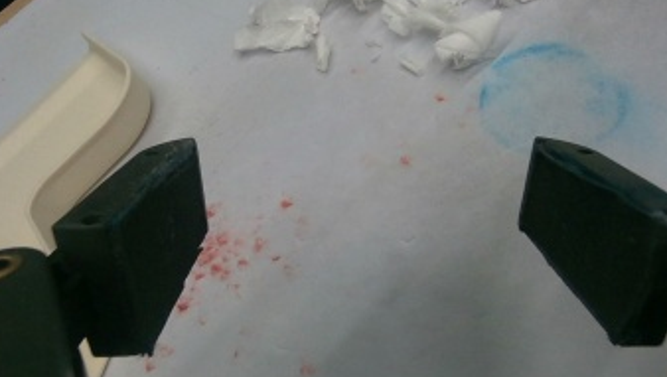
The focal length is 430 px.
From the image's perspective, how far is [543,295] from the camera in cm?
11.5

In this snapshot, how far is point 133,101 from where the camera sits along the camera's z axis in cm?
20.0

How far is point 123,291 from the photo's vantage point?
0.073 metres

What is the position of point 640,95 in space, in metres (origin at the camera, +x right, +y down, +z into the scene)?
(0.098, -0.030, 0.135)

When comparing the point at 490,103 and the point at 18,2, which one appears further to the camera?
the point at 18,2

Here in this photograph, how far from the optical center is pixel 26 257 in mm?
71

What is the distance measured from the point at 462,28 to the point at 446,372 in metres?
0.128

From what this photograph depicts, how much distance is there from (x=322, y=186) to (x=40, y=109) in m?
0.190

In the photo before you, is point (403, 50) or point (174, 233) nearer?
point (174, 233)

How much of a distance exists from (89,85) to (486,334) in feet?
0.789

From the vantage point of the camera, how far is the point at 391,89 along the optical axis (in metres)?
0.171

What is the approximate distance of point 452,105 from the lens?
0.157 metres

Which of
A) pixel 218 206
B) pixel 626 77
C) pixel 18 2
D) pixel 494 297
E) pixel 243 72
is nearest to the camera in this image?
pixel 494 297

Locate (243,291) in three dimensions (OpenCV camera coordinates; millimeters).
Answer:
(-31, 35, 147)

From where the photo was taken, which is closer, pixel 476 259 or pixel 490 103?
pixel 476 259

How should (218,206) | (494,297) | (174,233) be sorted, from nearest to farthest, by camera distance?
(174,233) → (494,297) → (218,206)

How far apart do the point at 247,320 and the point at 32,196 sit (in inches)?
4.36

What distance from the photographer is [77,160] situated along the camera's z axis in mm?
186

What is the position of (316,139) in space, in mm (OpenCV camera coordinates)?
(-7, -20, 171)

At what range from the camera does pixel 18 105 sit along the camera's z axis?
26.9 centimetres

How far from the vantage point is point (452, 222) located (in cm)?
13.4

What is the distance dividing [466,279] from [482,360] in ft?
0.074

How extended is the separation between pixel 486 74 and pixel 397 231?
0.070m
